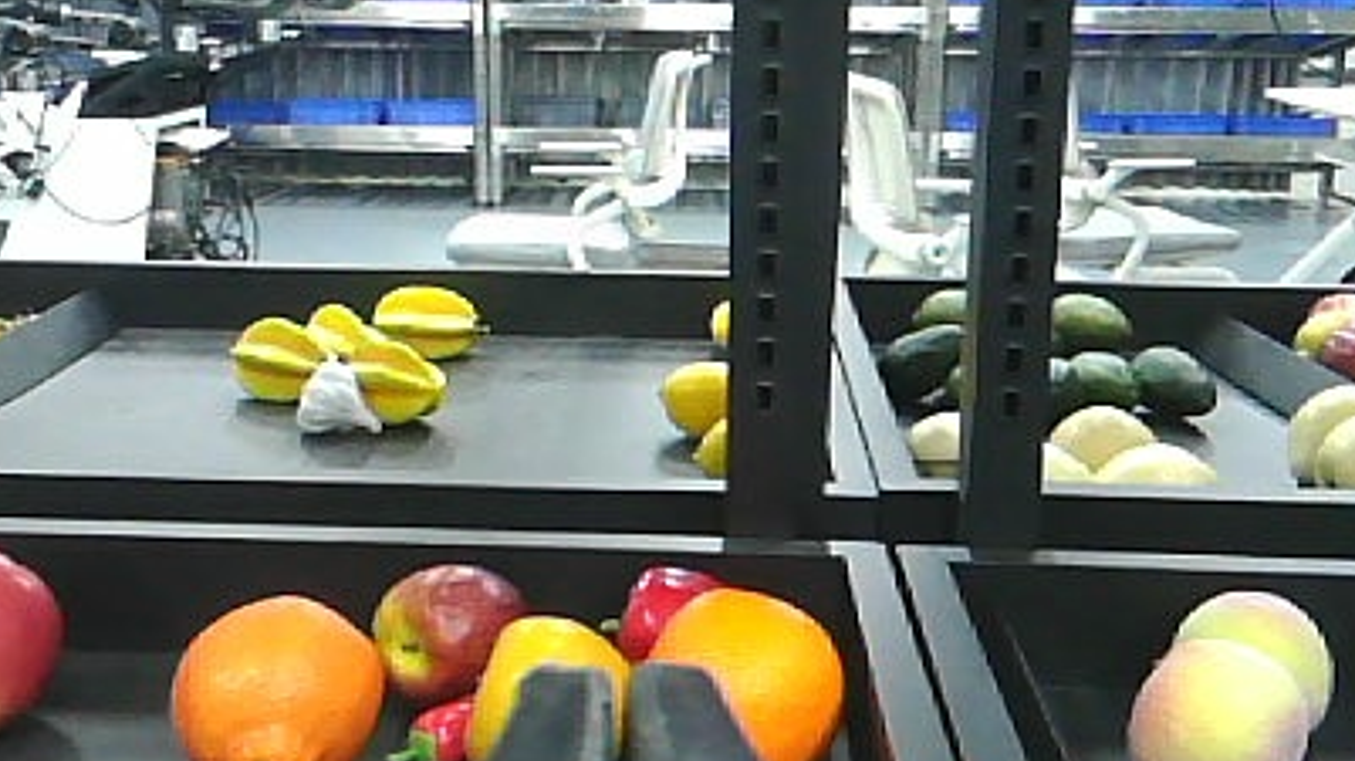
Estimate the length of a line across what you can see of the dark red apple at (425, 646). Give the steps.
Actual size ~ 7.4 cm
Edge pixels: (396, 692), (479, 564)
Size in the image = sqrt((479 - 396)**2 + (692 - 564)**2) = 153 px
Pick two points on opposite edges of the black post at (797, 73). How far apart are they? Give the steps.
Actual size ~ 5.6 cm
Edge pixels: (734, 72), (842, 75)
Size in the image = sqrt((842 - 734)**2 + (75 - 72)**2) = 108 px
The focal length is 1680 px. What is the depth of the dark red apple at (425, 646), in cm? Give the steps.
Distance from the camera = focal length * actual size / size in the image = 1680 * 7.4 / 153 = 81.3 cm
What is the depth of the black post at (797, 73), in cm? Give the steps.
Distance from the camera = focal length * actual size / size in the image = 1680 * 5.6 / 108 = 87.1 cm
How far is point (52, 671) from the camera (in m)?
0.828
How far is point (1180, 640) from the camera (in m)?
0.829
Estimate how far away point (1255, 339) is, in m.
1.529
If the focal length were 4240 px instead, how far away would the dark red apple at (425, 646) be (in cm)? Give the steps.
Distance from the camera = focal length * actual size / size in the image = 4240 * 7.4 / 153 = 205.1 cm
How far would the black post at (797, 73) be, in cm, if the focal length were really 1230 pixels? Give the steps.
Distance from the camera = focal length * actual size / size in the image = 1230 * 5.6 / 108 = 63.8 cm
